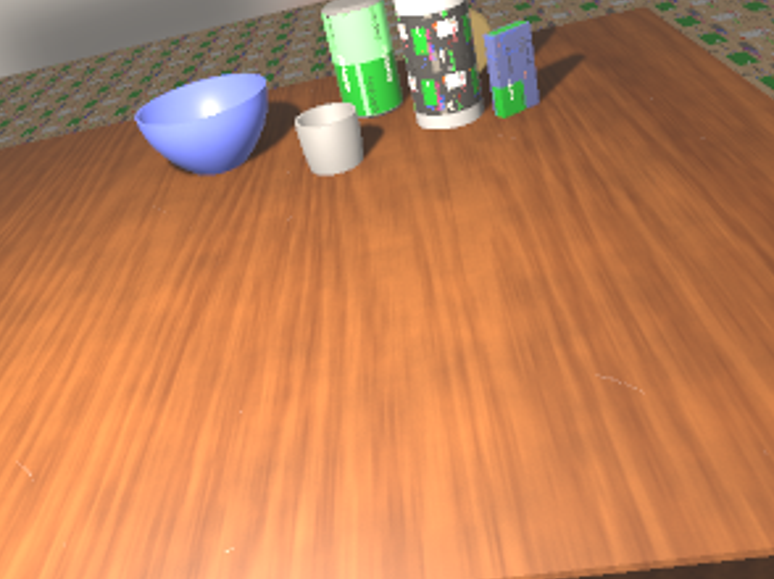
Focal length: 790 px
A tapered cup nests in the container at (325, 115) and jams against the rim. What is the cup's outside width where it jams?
2 inches
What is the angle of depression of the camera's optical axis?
33 degrees
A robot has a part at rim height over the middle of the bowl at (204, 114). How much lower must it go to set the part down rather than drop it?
3 inches
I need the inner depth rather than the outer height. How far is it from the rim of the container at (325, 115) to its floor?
2 inches
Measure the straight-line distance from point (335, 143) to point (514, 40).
8 inches
